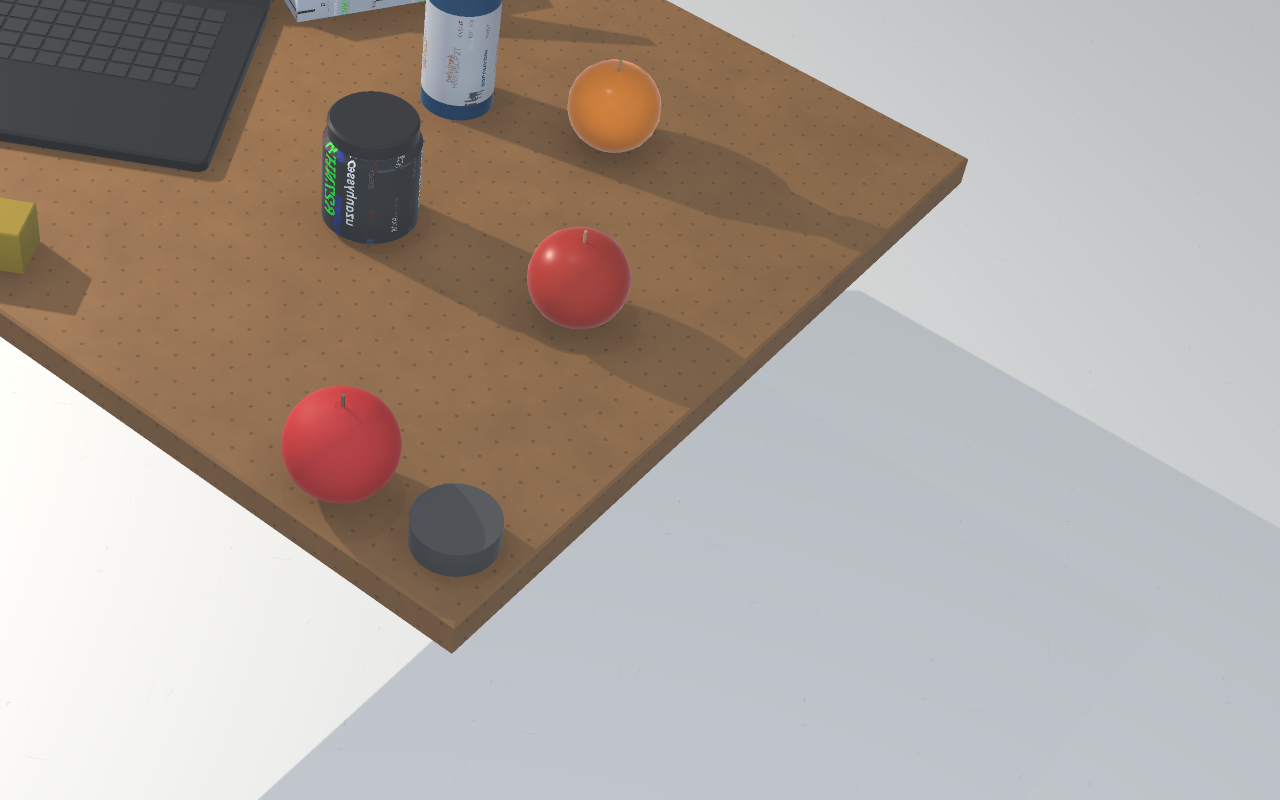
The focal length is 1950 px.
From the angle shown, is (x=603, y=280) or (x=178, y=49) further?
(x=178, y=49)

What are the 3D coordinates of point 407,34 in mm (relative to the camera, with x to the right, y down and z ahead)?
(-202, -317, 1695)

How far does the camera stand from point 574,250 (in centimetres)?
141.6

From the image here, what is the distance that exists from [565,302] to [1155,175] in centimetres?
172.9

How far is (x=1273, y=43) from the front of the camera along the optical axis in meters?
3.213

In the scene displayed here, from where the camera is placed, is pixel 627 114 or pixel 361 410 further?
pixel 627 114

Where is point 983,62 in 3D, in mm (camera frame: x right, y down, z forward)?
(539, -530, 3064)

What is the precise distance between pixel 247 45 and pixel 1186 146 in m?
1.777

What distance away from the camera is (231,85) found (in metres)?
1.593

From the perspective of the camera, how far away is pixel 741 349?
1468 millimetres

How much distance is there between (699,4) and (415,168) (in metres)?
1.694

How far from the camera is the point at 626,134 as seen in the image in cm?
157.6

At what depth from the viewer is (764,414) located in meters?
2.451

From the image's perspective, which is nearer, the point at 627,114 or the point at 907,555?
the point at 627,114

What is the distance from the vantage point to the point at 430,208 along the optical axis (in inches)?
60.47

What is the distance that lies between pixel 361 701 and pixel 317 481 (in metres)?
0.847

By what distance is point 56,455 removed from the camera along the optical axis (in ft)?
7.393
